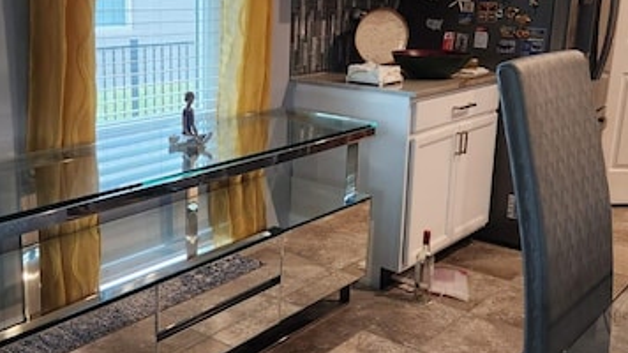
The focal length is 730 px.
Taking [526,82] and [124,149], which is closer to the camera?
[526,82]

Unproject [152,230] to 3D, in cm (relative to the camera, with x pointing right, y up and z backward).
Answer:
(-56, -19, -249)

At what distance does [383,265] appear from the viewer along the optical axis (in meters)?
3.25

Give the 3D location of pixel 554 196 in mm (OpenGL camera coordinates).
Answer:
(467, -39, -1481)

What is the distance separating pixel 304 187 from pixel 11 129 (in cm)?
125

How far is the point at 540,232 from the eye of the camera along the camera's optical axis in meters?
1.42

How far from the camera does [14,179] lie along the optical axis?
1.96 m

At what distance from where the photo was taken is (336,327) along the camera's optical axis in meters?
2.89

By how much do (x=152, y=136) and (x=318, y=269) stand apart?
2.66ft

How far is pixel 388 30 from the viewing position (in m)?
3.74

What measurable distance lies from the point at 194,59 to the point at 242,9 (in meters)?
0.28

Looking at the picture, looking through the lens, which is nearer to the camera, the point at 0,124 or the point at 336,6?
the point at 0,124

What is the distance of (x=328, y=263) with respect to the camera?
9.33ft

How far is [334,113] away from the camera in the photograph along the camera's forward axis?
3269mm

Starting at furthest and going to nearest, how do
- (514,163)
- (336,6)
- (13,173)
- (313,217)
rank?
(336,6) → (313,217) → (13,173) → (514,163)

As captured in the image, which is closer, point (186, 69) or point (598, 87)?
point (186, 69)

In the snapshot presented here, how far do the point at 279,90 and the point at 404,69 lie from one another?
607 millimetres

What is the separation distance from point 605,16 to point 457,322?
182cm

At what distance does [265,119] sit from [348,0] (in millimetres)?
991

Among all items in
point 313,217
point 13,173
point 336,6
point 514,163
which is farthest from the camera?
point 336,6

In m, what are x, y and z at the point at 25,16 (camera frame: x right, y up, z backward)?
(-0.87, 0.48, -2.14)

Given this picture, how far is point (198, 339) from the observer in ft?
7.48

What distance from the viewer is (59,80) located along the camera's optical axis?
2172 mm
